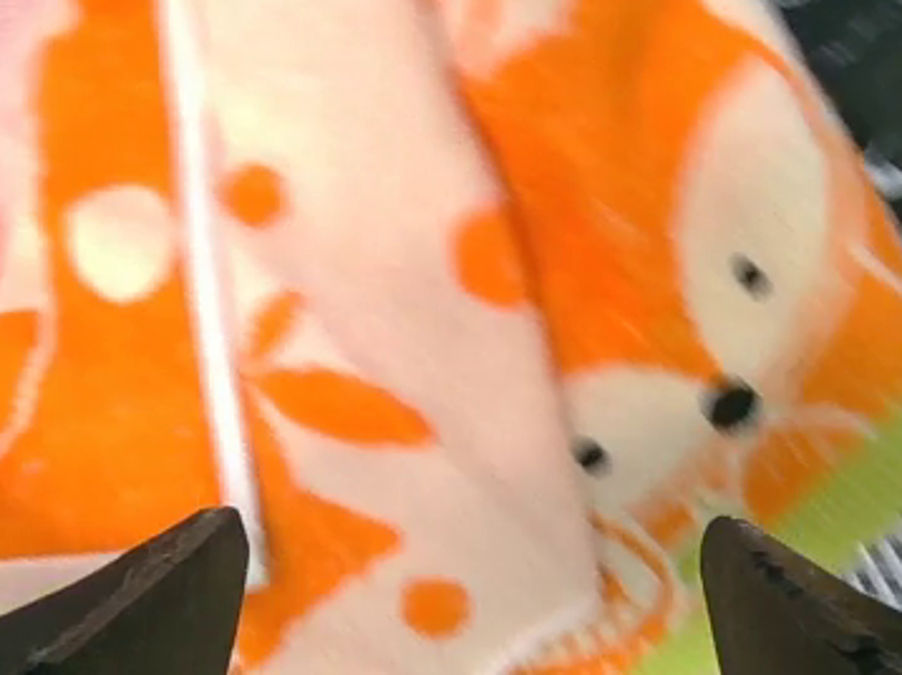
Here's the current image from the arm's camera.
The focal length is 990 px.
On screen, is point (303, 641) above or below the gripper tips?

below

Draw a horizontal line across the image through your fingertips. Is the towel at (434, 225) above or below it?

above

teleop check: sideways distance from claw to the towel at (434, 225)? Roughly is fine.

left 1 centimetre

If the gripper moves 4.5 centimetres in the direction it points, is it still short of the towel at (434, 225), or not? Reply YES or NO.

YES

